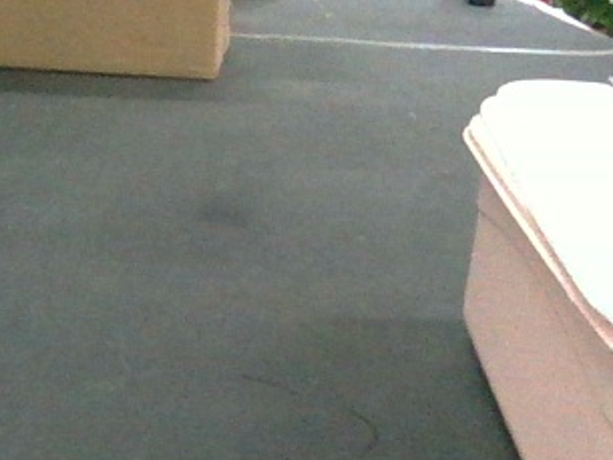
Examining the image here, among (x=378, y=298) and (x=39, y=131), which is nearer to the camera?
(x=378, y=298)

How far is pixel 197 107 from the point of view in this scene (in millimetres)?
1066

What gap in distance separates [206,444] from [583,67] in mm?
1213

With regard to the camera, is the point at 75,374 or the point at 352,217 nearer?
the point at 75,374

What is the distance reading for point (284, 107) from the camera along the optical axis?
1.098 meters

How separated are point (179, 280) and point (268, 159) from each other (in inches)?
12.18

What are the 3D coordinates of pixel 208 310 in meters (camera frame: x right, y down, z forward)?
(-0.072, 0.058, 0.580)

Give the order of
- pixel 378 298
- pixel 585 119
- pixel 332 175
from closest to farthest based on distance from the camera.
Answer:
pixel 585 119
pixel 378 298
pixel 332 175

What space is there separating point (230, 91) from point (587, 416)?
0.880 m

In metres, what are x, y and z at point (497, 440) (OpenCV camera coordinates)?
(0.108, 0.121, 0.470)

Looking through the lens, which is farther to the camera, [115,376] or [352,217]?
[352,217]

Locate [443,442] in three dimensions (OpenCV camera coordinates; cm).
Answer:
(7.7, 12.1, 46.4)

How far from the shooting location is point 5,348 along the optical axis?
0.506m

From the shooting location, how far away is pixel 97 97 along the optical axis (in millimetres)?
1073

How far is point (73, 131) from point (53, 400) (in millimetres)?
540

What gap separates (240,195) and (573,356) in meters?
0.484

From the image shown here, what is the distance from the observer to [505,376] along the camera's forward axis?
0.463 metres

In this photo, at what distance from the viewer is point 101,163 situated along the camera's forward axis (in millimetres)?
847

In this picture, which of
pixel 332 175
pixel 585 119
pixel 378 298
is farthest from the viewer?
pixel 332 175

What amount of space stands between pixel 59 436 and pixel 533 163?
28.6 centimetres

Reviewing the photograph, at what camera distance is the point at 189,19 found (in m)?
1.160

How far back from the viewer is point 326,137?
999mm

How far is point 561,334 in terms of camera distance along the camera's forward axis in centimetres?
37.4
